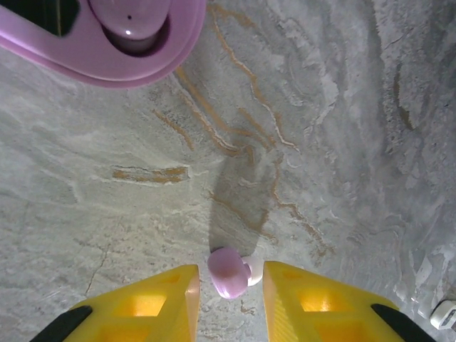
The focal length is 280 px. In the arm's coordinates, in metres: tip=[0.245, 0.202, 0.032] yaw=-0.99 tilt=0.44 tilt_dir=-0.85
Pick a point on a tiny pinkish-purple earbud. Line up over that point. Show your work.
Tiny pinkish-purple earbud: pixel (226, 271)
Going straight down, the gripper lands at: (209, 242)
Offset right in the picture ≈ 0.003 m
Offset up in the picture ≈ -0.008 m
Picture right, in the arm's axes = (cos(yaw), sin(yaw)) = (cos(-0.99), sin(-0.99)) = (0.549, -0.836)
Picture up, in the arm's axes = (-sin(yaw), cos(yaw)) = (0.836, 0.549)
Move = offset right × picture right + offset up × picture up = 0.003 × (0.549, -0.836) + (-0.008) × (0.836, 0.549) = (-0.005, -0.007) m
New position = tip + move = (0.245, 0.202) + (-0.005, -0.007) = (0.240, 0.195) m
Length of the move = √((-0.005)² + (-0.007)²) = 0.009 m
Lined up before the move (within 0.02 m)? 0.009 < 0.02, so yes
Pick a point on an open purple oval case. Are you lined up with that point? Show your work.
Open purple oval case: pixel (135, 43)
Going straight down, the gripper lands at: (209, 242)
Offset right in the picture ≈ -0.021 m
Offset up in the picture ≈ 0.071 m
Picture right, in the arm's axes = (cos(yaw), sin(yaw)) = (cos(-0.99), sin(-0.99)) = (0.549, -0.836)
Picture up, in the arm's axes = (-sin(yaw), cos(yaw)) = (0.836, 0.549)
Move = offset right × picture right + offset up × picture up = -0.021 × (0.549, -0.836) + 0.071 × (0.836, 0.549) = (0.048, 0.057) m
New position = tip + move = (0.245, 0.202) + (0.048, 0.057) = (0.293, 0.259) m
Length of the move = √(0.048² + 0.057²) = 0.075 m
Lined up (within 0.02 m)? 0.075 ≥ 0.02, so no
